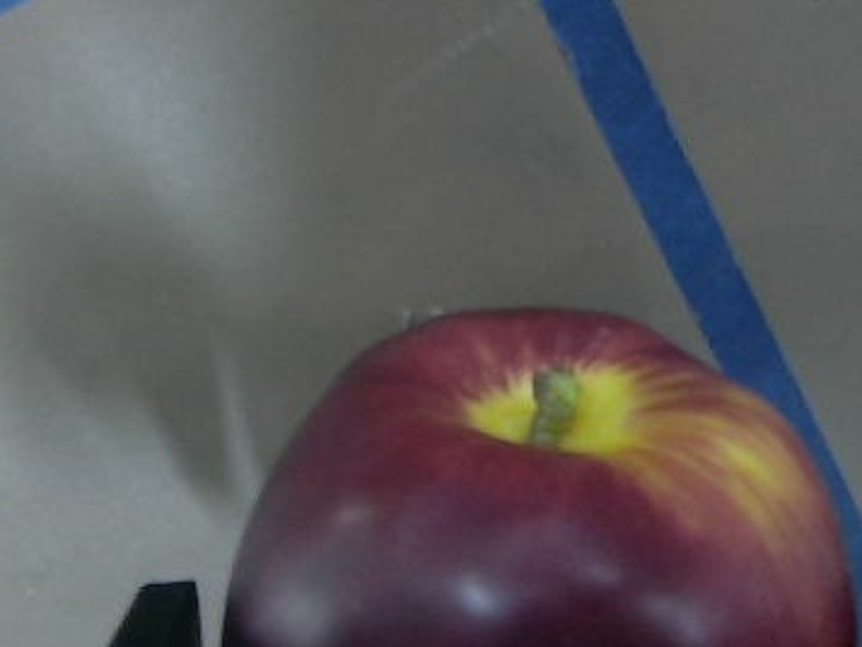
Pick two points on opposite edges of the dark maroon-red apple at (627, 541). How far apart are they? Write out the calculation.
Physical size ≈ 8.1 cm
Edges: (242, 541), (841, 541)
Apparent size = 841 - 242 = 599 px
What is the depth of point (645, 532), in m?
0.132
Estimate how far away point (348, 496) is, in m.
0.138
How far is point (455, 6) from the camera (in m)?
0.158
